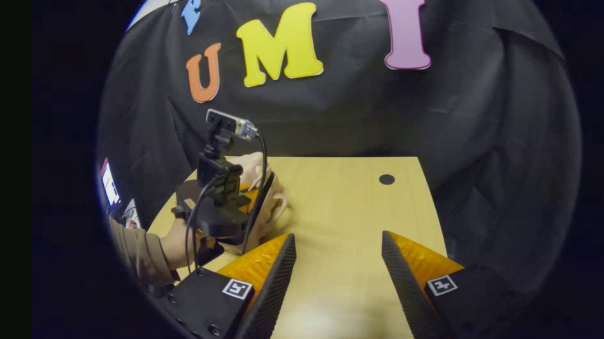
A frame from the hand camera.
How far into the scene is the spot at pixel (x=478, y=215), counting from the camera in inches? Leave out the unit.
28.1
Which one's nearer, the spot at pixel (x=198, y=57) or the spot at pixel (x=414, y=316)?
spot at pixel (x=414, y=316)
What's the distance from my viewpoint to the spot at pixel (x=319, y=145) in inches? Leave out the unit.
31.9
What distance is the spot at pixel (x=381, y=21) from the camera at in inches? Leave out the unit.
17.8
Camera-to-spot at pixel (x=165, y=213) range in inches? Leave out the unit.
30.4
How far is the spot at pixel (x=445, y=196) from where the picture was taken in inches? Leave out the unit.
31.2
